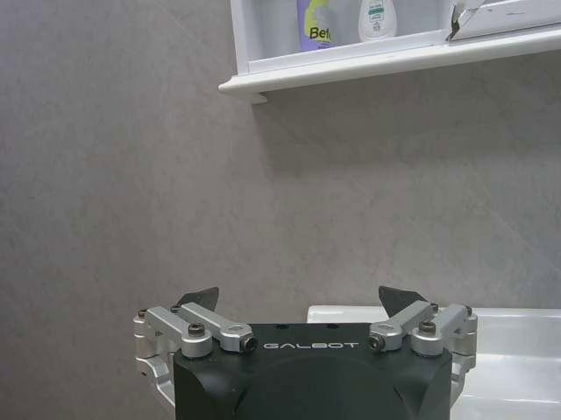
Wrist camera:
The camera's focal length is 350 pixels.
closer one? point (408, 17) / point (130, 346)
Point (408, 17).
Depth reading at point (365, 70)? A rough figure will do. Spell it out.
Forty-three centimetres.
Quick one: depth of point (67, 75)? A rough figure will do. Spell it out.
Sixty-seven centimetres.
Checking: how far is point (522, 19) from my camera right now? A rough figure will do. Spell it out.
Thirty-eight centimetres.
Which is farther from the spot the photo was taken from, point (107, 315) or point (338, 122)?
Point (107, 315).
